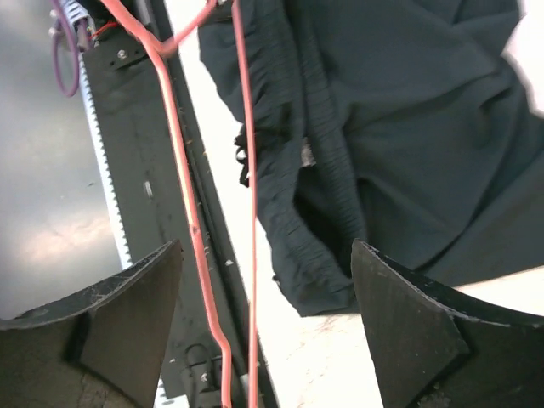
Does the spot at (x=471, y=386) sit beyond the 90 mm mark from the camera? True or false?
False.
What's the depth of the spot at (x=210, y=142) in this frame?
Maybe 433 mm.
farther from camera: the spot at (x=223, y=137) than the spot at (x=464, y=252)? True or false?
True.
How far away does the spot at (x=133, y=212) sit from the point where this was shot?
Its depth is about 443 mm.
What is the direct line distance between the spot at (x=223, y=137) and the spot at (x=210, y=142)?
That's roughly 18 mm.
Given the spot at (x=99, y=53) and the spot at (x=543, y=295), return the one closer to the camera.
The spot at (x=543, y=295) is nearer.
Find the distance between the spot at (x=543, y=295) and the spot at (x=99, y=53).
I get 625 mm.
